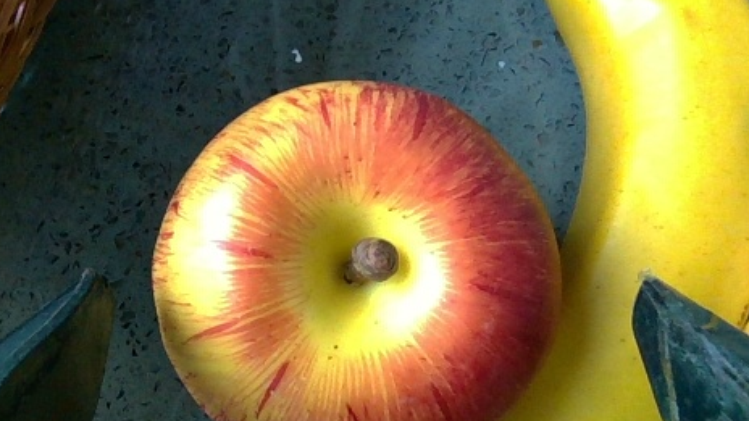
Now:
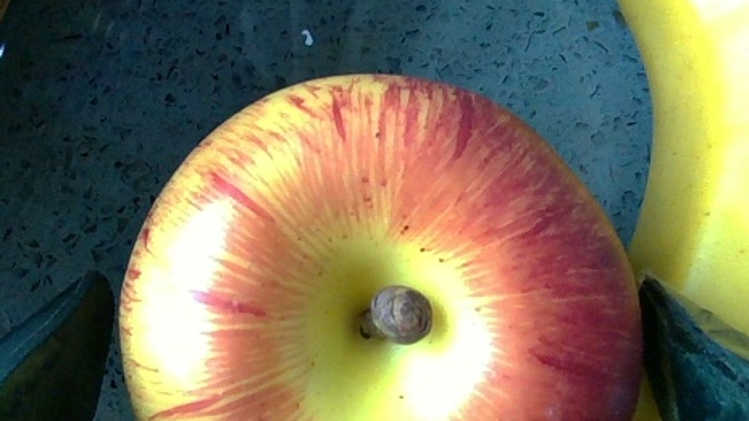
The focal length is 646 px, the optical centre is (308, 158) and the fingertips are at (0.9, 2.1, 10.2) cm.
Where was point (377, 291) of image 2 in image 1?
[356, 242]
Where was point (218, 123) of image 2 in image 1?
[223, 128]
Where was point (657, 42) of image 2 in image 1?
[586, 56]
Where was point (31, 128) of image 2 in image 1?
[60, 135]
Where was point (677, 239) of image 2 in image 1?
[600, 212]
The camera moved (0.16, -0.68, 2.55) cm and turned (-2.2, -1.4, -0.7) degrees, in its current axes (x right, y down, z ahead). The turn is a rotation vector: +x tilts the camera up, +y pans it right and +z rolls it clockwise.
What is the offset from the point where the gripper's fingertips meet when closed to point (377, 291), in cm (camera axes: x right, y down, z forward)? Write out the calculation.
Same point in image 1: (356, 242)
Lens distortion: small
With the camera's turn undone = (356, 242) rotated by (2.2, 1.4, 0.7) degrees = (371, 218)
Shift in y = 218 - 291 = -73 px
Pixels from centre = 218 - 158 = 60 px
Depth = (focal length * move down - pixels from centre * move ahead) / shift = (646 * (-0.68) - 60 * 2.55) / (-73) = (-439.28 - 153) / (-73) = -592.28 / (-73) = 8.1 cm
Right of the camera = (x - centre x) * depth / focal length = (377 - 308) * 8.1 / 646 = 0.9 cm
Down from the camera = (y - centre y) * depth / focal length = (291 - 158) * 8.1 / 646 = 1.7 cm
Offset = (right, down, depth) - fingertips = (0.9, 1.7, 8.1) - (0.9, 2.1, 10.2) = (0.0, -0.4, -2.1) cm
Between the fingers? maybe
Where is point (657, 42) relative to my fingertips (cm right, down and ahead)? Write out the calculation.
Same point in image 1: (586, 56)
Lens distortion: small
With the camera's turn undone = (586, 56) rotated by (2.2, 1.4, 0.7) degrees = (608, 33)
Shift in x = 608 - 657 = -49 px
Pixels from centre = 608 - 308 = 300 px
Depth = (focal length * move right - pixels from centre * move ahead) / shift = (646 * 0.16 - 300 * 2.55) / (-49) = (103.36 - 765) / (-49) = -661.64 / (-49) = 13.5 cm
Right of the camera = (x - centre x) * depth / focal length = (657 - 308) * 13.5 / 646 = 7.3 cm
Down from the camera = (y - centre y) * depth / focal length = (42 - 158) * 13.5 / 646 = -2.4 cm
Offset = (right, down, depth) - fingertips = (7.3, -2.4, 13.5) - (0.9, 2.1, 10.2) = (6.4, -4.5, 3.3) cm
Between the fingers? no
